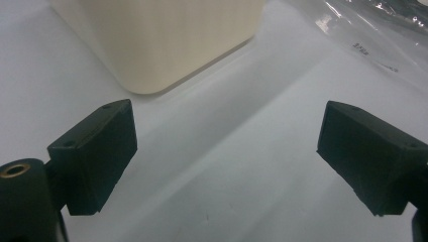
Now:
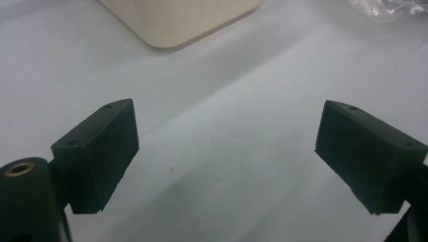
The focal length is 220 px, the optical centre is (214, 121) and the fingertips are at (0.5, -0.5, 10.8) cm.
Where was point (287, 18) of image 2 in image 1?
[288, 46]
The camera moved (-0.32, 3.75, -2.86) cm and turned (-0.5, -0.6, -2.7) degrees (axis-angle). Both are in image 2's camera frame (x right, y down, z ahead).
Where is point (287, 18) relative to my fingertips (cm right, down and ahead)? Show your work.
Same point in image 1: (288, 46)
Lens distortion: small
Without the rotation = (288, 46) rotated by (0.5, 0.6, 2.7) degrees = (294, 47)
Shift in y = 47 - 18 = 29 px
Pixels from centre = 47 - 121 = -74 px
Depth = (focal length * move down - pixels from centre * move ahead) / shift = (220 * 3.75 - (-74) * (-2.86)) / 29 = (825 - 211.64) / 29 = 613.36 / 29 = 21.2 cm
Right of the camera = (x - centre x) * depth / focal length = (287 - 214) * 21.2 / 220 = 7.0 cm
Down from the camera = (y - centre y) * depth / focal length = (18 - 121) * 21.2 / 220 = -9.9 cm
From the fingertips = (right, down, depth) - fingertips = (7.0, -9.9, 21.2) - (0.5, -0.5, 10.8) = (6.5, -9.4, 10.4) cm
Between the fingers? no
